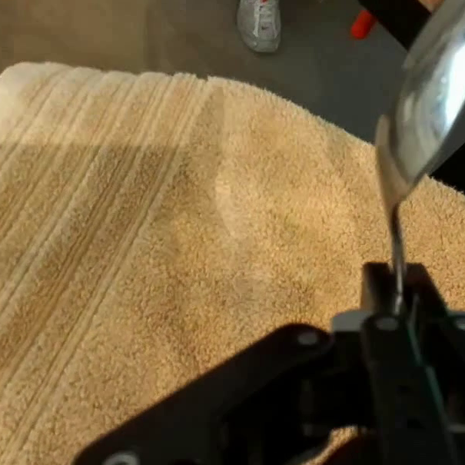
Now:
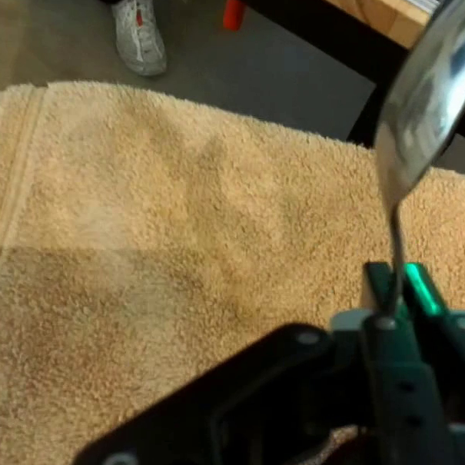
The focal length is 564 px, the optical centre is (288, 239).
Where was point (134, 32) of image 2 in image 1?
[256, 7]
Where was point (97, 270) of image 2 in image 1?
[217, 252]
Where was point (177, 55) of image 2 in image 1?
[289, 37]
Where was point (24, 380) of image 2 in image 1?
[146, 329]
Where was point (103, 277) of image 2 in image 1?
[221, 258]
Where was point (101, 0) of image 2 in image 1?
out of view
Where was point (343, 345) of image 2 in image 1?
on the gripper
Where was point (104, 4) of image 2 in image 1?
out of view
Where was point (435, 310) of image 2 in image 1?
on the gripper
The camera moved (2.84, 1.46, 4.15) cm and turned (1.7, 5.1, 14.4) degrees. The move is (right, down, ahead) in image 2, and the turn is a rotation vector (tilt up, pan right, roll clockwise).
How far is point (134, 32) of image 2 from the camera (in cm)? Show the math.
Match in image 1: (256, 7)
Lens distortion: small
Without the rotation = (256, 7) rotated by (-1.7, -5.1, -14.4) degrees = (151, 45)
Shift in x = 151 - 134 = 17 px
Pixels from centre = 151 - 288 = -137 px
Depth = (focal length * move right - pixels from centre * move ahead) / shift = (564 * 2.84 - (-137) * 4.15) / 17 = (1601.76 - (-568.55)) / 17 = 2170.31 / 17 = 127.7 cm
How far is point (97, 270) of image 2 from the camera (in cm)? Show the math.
Match in image 1: (217, 252)
Lens distortion: small
Without the rotation = (217, 252) rotated by (-1.7, -5.1, -14.4) degrees = (173, 293)
Shift in x = 173 - 97 = 76 px
Pixels from centre = 173 - 288 = -115 px
Depth = (focal length * move right - pixels from centre * move ahead) / shift = (564 * 2.84 - (-115) * 4.15) / 76 = (1601.76 - (-477.25)) / 76 = 2079.01 / 76 = 27.4 cm
